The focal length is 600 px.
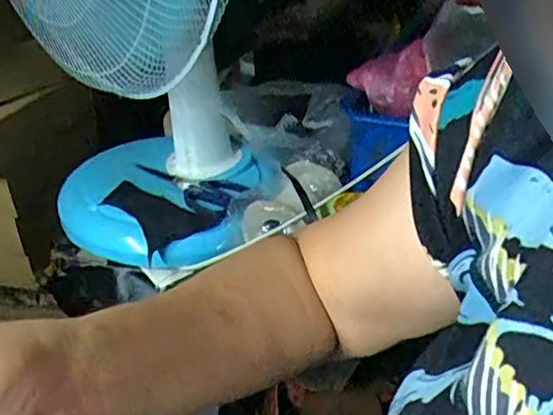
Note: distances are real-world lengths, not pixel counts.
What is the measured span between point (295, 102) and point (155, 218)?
28.2 cm

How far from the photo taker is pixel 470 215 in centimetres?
25.7

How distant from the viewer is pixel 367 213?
1.177 ft

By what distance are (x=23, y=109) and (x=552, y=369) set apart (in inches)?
32.22

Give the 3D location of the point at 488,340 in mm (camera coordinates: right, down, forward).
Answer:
(78, 49, 223)

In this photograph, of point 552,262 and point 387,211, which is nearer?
point 552,262

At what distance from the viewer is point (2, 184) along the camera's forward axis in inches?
32.32

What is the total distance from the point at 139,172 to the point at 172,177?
0.062m

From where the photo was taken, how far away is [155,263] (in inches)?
26.58

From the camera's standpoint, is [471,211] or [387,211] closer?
[471,211]

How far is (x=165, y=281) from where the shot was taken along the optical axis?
0.689 meters

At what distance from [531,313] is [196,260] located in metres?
0.499

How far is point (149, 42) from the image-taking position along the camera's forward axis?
531 mm

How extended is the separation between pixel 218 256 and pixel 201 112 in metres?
0.207

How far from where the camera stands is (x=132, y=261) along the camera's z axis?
687mm

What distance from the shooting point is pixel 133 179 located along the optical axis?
779 millimetres

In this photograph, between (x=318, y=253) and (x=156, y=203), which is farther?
(x=156, y=203)

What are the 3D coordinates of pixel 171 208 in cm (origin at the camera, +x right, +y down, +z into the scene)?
(-12.6, 0.2, 71.1)

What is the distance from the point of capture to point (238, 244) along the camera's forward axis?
0.680 meters

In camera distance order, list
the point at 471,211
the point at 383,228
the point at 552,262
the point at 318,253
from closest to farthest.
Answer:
the point at 552,262 → the point at 471,211 → the point at 383,228 → the point at 318,253

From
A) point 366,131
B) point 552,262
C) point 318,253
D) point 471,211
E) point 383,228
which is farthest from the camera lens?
point 366,131

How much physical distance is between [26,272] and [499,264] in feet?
2.835

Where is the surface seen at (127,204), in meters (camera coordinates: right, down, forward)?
(-0.179, -0.004, 0.711)
